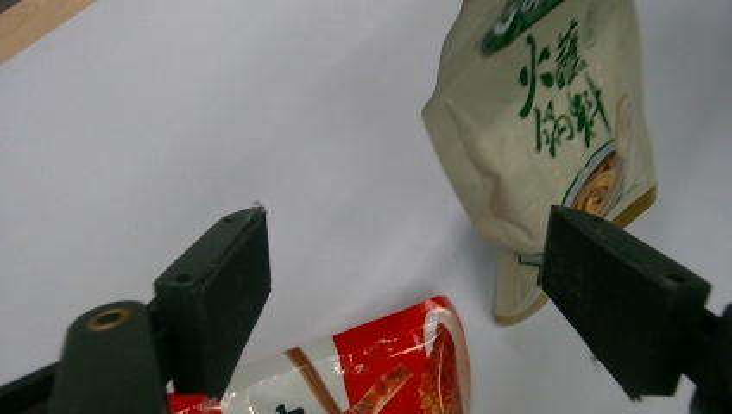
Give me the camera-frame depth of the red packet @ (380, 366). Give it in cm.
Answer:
16.5
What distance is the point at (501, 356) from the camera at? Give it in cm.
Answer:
18.3
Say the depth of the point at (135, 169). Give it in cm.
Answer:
23.1
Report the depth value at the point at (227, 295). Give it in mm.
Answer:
73
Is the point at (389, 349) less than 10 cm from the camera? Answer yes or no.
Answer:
no
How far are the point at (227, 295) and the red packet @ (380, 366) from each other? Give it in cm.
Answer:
11.2
